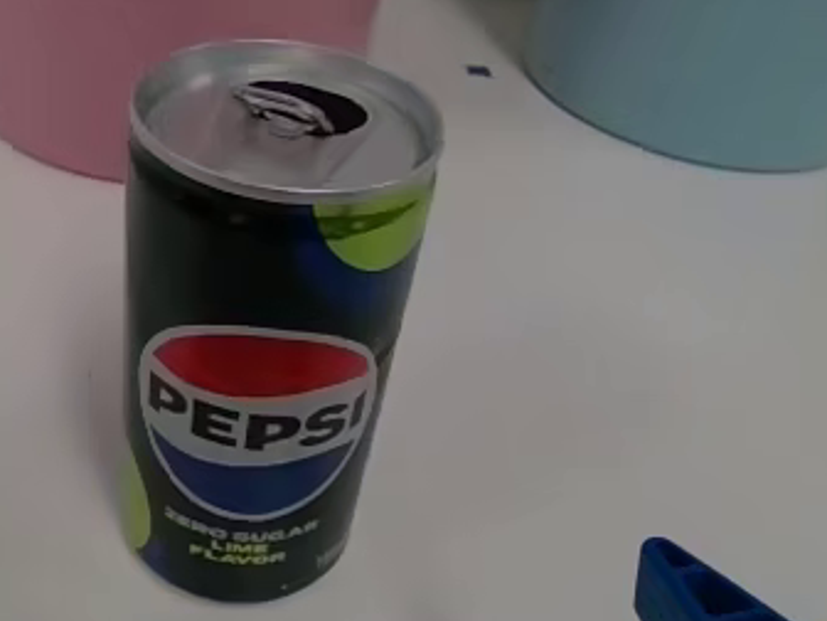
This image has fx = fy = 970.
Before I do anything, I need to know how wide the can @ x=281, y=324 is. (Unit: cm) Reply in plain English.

About 4.8 centimeters across.

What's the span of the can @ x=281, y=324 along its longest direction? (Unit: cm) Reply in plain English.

I'd put the can @ x=281, y=324 at 11.0 centimeters.

